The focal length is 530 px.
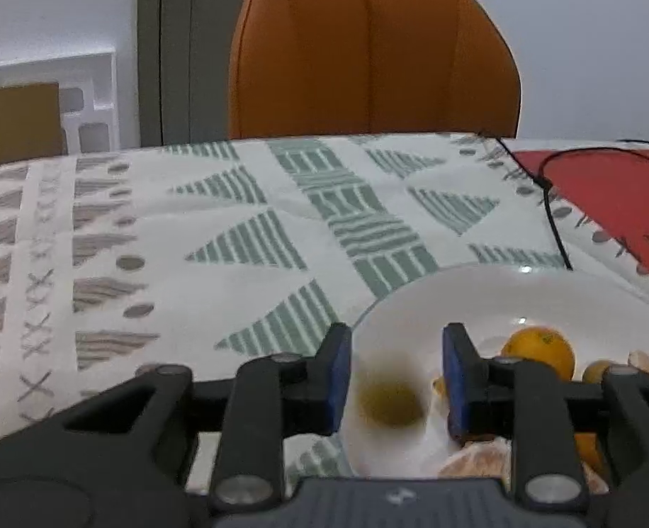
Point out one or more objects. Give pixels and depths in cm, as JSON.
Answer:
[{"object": "blurred olive-yellow fruit", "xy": [391, 400], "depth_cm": 22.7}, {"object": "white plate", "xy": [518, 298], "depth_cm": 27.7}]

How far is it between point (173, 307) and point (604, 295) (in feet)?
0.804

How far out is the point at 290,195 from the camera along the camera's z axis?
0.396m

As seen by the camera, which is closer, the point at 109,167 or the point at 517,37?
the point at 109,167

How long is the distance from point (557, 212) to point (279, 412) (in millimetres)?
379

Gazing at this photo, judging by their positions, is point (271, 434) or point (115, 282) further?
point (115, 282)

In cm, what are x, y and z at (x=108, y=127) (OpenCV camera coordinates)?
(-68.2, -40.2, 150.0)

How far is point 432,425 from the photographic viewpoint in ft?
0.761

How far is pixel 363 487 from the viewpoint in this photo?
6.3 cm

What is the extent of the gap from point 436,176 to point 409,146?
0.065 meters

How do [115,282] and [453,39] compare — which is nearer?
[115,282]

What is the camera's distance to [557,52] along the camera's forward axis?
1018mm

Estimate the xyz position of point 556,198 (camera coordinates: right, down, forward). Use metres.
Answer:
(0.197, -0.054, 0.417)

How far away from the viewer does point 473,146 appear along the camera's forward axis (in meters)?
0.512

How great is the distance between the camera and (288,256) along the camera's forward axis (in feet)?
1.111

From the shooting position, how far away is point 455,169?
1.525ft

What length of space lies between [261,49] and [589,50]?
0.727 m

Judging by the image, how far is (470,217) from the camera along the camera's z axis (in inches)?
15.70
